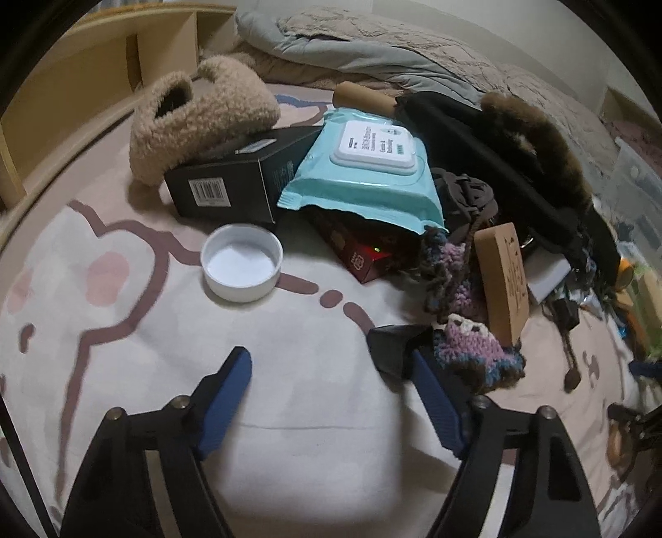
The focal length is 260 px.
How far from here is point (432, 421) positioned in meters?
0.081

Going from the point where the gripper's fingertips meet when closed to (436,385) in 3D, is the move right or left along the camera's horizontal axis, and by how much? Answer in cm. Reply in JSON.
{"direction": "right", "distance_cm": 4.0}

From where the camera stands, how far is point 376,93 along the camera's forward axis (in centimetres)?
22.6

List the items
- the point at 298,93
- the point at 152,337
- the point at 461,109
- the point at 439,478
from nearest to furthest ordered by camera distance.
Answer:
the point at 439,478 → the point at 152,337 → the point at 461,109 → the point at 298,93

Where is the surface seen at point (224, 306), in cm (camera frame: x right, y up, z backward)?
(-6.0, -1.3, -13.8)

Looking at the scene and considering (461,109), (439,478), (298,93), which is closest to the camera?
(439,478)

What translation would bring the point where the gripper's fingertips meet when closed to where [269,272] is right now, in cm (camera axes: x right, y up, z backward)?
(-3.6, 4.2, -2.2)

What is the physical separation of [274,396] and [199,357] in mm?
45

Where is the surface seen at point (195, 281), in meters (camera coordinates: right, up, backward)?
(-0.082, 0.002, -0.143)

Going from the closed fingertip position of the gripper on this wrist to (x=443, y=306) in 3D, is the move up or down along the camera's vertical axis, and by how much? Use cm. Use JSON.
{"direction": "up", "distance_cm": 2.2}

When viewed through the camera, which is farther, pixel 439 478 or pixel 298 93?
pixel 298 93

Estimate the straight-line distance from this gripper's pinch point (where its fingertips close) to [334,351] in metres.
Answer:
0.003

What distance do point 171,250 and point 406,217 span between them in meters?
0.159

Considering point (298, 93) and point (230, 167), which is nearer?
point (230, 167)

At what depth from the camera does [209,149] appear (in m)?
0.146

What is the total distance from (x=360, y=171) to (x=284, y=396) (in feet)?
0.462

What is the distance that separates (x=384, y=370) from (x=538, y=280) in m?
0.147

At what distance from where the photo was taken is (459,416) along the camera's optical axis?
6.4 centimetres

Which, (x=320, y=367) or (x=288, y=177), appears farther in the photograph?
(x=288, y=177)

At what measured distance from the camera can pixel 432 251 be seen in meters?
0.134

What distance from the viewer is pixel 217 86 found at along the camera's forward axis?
0.406ft

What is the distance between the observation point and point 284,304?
146 millimetres

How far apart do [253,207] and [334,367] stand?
105 millimetres

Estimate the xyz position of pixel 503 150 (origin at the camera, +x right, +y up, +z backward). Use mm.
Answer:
(153, 116, -160)

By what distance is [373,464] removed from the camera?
95 millimetres

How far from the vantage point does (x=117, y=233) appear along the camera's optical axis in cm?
14.5

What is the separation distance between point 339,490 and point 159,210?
225 millimetres
